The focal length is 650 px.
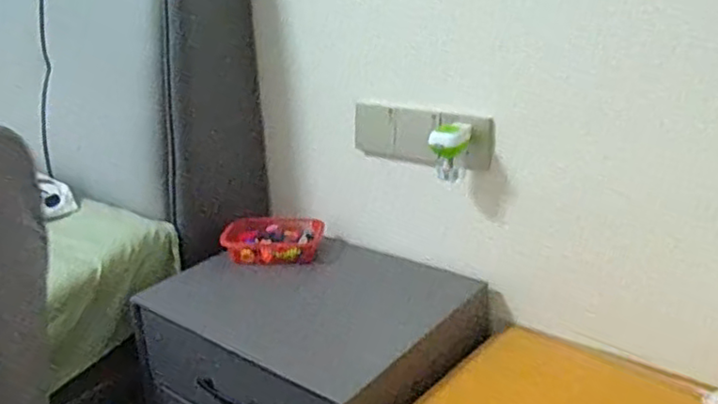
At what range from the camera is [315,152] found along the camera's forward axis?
1.253m

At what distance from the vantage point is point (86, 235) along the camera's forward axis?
124.7 centimetres

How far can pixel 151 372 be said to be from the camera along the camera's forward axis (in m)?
1.100

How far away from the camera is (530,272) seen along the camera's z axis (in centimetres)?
111.1

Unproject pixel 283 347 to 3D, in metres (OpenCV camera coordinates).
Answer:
(-0.147, 0.280, 1.259)

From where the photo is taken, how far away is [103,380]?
42.14 inches

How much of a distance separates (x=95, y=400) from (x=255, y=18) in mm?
751

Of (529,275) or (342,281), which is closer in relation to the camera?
(529,275)

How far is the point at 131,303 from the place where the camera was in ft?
3.567

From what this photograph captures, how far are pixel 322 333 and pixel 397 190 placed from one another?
32.6 cm

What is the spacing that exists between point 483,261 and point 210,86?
578mm

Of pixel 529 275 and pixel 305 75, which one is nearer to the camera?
pixel 529 275

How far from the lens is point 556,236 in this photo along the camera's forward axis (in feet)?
3.629

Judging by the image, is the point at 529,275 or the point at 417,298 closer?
the point at 529,275

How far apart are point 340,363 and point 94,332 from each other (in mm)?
471

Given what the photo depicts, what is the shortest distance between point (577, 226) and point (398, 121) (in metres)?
0.334

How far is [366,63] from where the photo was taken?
1.262 m

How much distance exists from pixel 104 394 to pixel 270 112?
0.598 metres

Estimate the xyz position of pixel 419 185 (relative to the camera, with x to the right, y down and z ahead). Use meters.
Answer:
(0.105, -0.030, 1.162)

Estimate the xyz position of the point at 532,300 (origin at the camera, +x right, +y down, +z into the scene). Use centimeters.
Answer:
(28.1, 15.9, 111.4)

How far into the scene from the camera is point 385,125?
1.133 metres
